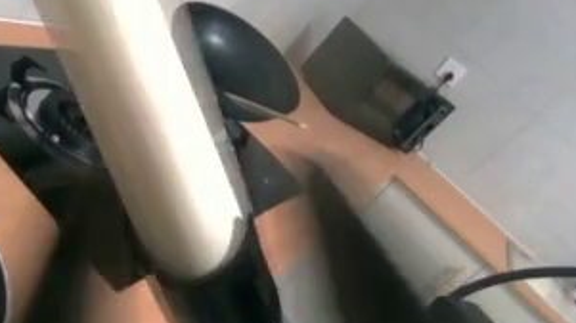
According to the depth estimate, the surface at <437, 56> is 6.1 ft from the camera.
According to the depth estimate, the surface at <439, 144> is 6.0 ft from the camera.
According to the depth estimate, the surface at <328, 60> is 5.5 ft from the camera.
